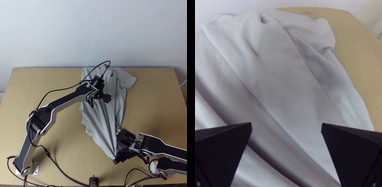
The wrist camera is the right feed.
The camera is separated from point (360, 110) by 18.9 centimetres.
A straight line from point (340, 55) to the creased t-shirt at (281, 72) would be 14.5 centimetres long.
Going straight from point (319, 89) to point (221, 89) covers 14.6 centimetres.
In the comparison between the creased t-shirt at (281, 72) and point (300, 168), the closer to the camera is point (300, 168).
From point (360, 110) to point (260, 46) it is 21.3 centimetres.
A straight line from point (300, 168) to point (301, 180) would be 1.8 centimetres long.
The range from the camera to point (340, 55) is 23.5 centimetres.
